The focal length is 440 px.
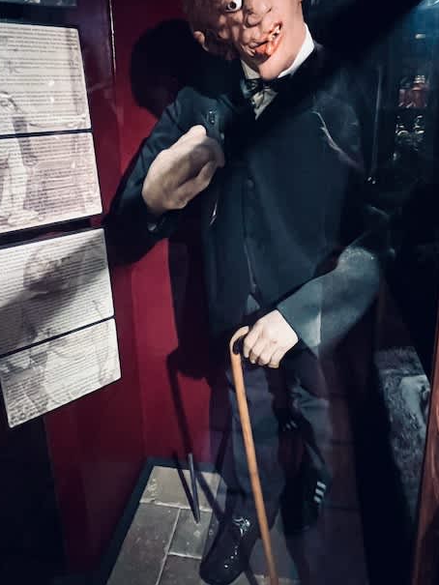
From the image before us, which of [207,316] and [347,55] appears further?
[207,316]

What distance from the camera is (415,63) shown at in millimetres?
1069

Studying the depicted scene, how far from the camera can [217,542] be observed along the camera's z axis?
2.25 metres

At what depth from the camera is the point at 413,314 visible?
1294 millimetres

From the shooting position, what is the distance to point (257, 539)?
2.27 metres

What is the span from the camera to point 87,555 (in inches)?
82.9

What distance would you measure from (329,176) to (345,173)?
5 cm

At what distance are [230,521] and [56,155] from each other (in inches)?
71.1

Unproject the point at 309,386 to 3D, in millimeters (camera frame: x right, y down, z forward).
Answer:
(347, 332, 1767)

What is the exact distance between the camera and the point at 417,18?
40.1 inches

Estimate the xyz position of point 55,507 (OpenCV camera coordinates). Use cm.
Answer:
(-63, 79, 194)

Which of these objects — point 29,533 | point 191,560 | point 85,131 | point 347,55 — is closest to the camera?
point 347,55

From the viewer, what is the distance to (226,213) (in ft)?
5.15

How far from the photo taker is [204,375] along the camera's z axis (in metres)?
2.24

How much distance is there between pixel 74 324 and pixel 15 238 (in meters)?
0.40

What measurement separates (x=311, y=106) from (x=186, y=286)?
1.00 m

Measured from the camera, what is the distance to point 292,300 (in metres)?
1.49

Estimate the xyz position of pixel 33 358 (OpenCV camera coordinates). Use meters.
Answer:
(-0.61, 0.19, 1.55)

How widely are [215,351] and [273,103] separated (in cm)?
119

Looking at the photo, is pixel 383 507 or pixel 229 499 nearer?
pixel 383 507

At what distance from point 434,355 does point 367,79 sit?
787 mm

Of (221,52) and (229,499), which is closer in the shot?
(221,52)

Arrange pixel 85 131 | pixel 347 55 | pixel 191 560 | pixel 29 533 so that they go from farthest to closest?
pixel 191 560 → pixel 29 533 → pixel 85 131 → pixel 347 55
